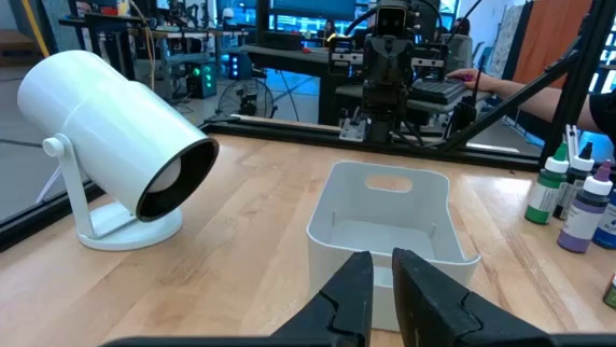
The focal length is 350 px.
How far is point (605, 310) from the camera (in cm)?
35.0
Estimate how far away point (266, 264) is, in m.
0.367
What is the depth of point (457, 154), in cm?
73.8
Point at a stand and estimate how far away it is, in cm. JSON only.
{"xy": [109, 129], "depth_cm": 31.2}
